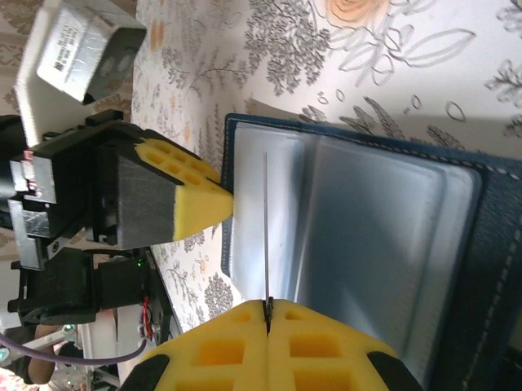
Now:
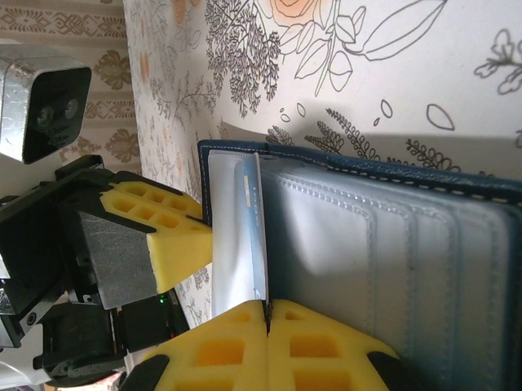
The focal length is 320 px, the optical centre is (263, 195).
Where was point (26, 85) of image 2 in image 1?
[106, 35]
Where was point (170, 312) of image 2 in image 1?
[147, 275]
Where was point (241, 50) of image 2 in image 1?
[286, 38]
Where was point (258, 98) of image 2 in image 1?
[297, 81]
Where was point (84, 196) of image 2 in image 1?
[120, 144]
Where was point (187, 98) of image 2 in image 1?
[211, 71]
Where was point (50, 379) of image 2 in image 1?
[20, 324]
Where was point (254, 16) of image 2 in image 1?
[306, 12]
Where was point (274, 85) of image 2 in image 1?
[317, 72]
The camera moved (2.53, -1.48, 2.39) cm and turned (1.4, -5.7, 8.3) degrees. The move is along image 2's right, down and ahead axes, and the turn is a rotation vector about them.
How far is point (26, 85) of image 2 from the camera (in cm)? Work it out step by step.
Match in image 1: (106, 35)
Lens distortion: small
Without the rotation = (106, 35) rotated by (-1.4, 5.7, -8.3) degrees = (126, 72)
Disparity in x = 126 - 26 = 100 px
Pixels from centre = 126 - 263 = -137 px
Depth = (focal length * move right - pixels from centre * move ahead) / disparity = (320 * 2.53 - (-137) * 2.39) / 100 = (809.6 - (-327.43)) / 100 = 1137.03 / 100 = 11.4 cm
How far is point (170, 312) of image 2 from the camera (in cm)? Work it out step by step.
Match in image 1: (147, 275)
Lens distortion: small
Without the rotation = (147, 275) rotated by (-1.4, 5.7, -8.3) degrees = (194, 294)
Disparity in x = 194 - 170 = 24 px
Pixels from centre = 194 - 263 = -69 px
Depth = (focal length * move right - pixels from centre * move ahead) / disparity = (320 * 2.53 - (-69) * 2.39) / 24 = (809.6 - (-164.91)) / 24 = 974.51 / 24 = 40.6 cm
